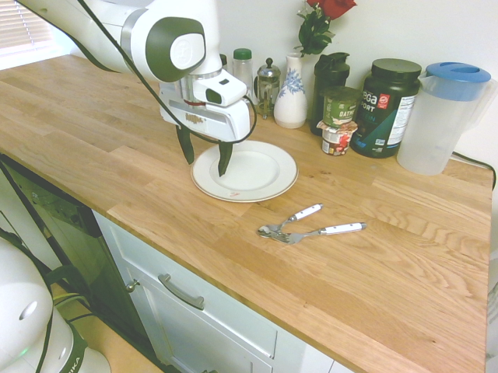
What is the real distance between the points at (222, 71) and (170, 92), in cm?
11.3
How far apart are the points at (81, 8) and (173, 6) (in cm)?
12.0
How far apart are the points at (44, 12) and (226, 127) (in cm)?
29.5
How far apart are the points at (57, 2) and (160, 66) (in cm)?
13.7
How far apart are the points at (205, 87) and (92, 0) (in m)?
0.192
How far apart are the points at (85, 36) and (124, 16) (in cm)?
6.6
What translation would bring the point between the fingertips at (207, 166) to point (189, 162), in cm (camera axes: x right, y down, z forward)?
-4.1, -1.1, 0.7
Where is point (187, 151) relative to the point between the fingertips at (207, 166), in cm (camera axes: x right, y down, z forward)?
-4.1, -3.3, -1.1
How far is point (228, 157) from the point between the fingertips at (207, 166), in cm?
6.8
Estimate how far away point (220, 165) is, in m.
0.632
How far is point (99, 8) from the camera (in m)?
0.430
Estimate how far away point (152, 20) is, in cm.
39.5
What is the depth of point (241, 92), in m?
0.530
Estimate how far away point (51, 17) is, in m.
0.383
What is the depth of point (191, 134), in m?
0.653
